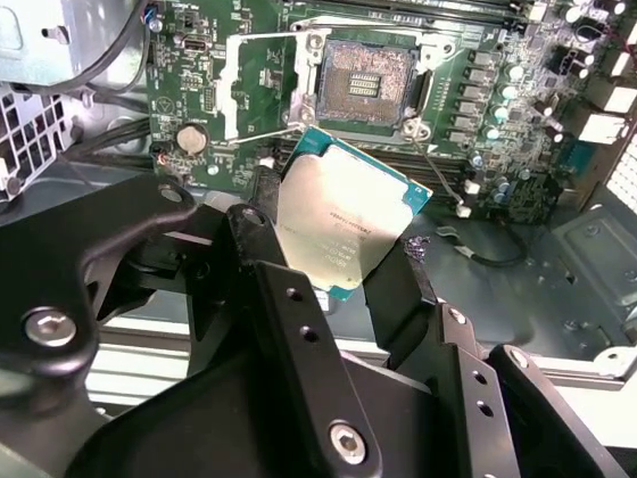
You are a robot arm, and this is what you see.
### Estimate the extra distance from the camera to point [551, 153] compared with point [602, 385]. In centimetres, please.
8.7 centimetres

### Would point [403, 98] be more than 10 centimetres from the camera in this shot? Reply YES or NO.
YES

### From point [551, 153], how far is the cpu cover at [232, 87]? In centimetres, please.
22.8 centimetres

